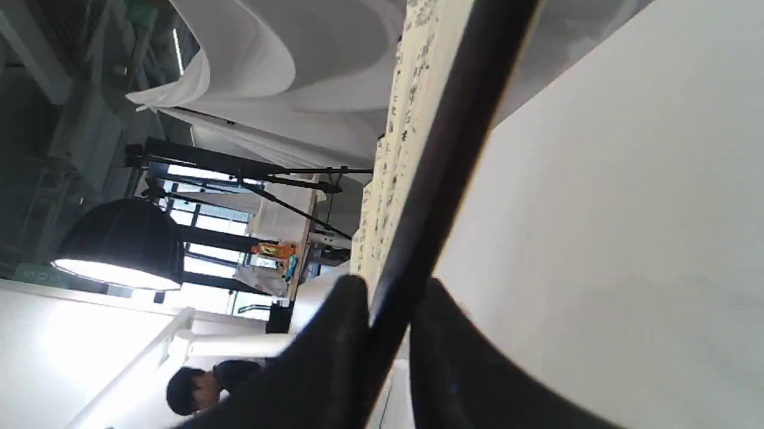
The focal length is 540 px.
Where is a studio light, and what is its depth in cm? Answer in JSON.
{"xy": [113, 244], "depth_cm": 328.9}
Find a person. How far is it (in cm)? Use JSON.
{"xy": [197, 388], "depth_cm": 241.0}
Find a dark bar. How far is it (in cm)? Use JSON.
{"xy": [442, 149], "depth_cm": 9.0}
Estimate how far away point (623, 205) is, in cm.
40.3
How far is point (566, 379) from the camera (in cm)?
43.2
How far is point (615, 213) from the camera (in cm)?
41.1
